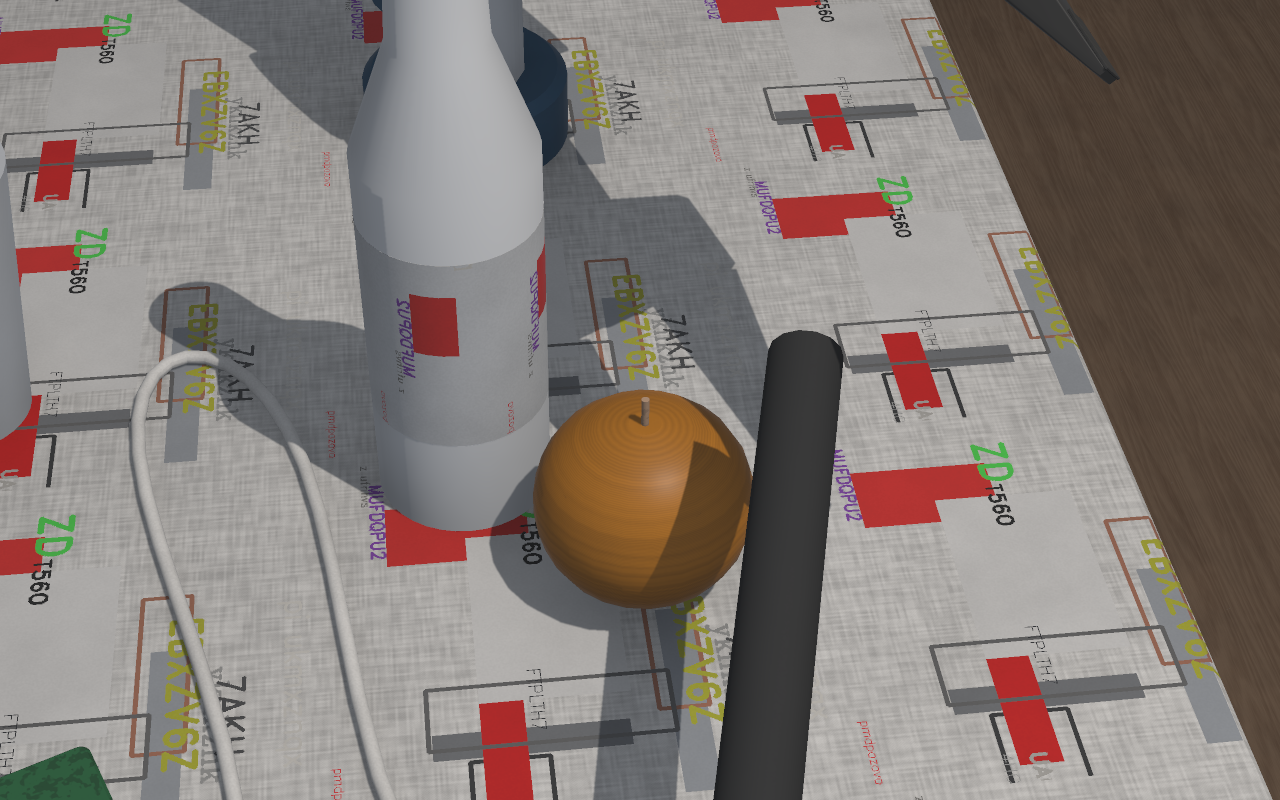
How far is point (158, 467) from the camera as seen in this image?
0.731m

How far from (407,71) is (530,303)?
9.2 centimetres

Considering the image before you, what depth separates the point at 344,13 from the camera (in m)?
0.956

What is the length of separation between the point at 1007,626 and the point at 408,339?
0.708 feet

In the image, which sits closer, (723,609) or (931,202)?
(723,609)

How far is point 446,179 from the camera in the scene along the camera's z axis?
0.614 m

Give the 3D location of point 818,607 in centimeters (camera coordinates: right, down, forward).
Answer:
(4.7, 5.5, 54.9)

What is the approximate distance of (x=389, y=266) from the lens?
639 mm

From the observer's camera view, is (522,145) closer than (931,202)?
Yes

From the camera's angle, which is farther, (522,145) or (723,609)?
(723,609)

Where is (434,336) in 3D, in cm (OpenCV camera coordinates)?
(-6.4, -2.0, 65.1)

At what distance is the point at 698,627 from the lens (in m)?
0.678

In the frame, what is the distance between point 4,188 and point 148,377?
9.9 cm

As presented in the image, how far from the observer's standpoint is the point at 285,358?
30.52 inches

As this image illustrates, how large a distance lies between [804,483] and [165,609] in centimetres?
23.7

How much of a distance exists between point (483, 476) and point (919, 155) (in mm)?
281

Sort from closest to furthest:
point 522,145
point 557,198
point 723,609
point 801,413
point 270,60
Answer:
point 801,413 < point 522,145 < point 723,609 < point 557,198 < point 270,60

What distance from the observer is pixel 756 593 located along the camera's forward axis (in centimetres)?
54.3

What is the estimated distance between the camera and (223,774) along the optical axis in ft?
2.054

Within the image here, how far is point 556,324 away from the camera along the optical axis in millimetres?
791

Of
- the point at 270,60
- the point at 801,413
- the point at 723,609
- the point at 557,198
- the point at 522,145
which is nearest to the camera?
the point at 801,413

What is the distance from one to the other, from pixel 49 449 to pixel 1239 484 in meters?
1.389

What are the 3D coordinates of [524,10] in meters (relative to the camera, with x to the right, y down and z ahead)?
(-0.053, -0.180, 0.959)
